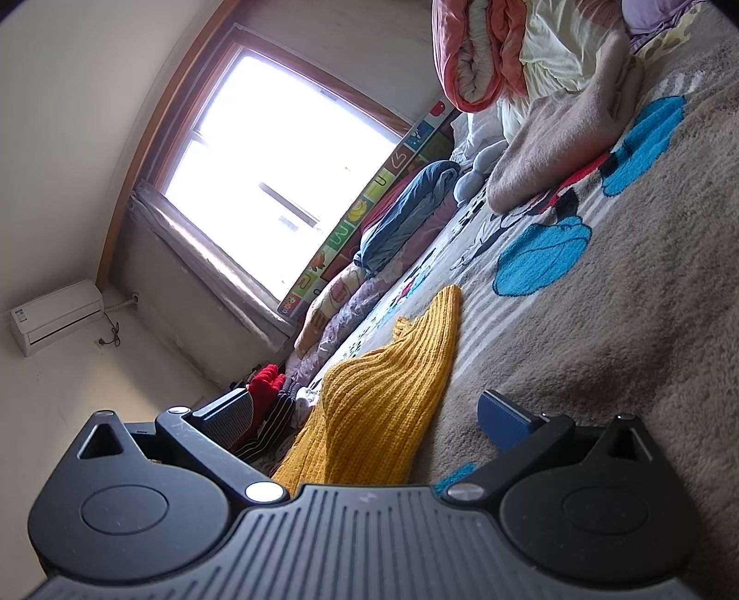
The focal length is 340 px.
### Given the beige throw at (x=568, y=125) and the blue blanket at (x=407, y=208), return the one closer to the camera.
the beige throw

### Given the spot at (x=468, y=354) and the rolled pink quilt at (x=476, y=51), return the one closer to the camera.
the spot at (x=468, y=354)

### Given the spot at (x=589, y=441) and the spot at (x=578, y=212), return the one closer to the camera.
the spot at (x=589, y=441)

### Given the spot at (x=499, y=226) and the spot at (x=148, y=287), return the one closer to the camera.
the spot at (x=499, y=226)

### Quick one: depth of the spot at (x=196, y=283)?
2.049 m

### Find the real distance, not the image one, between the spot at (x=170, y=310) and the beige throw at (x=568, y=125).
2.653 m

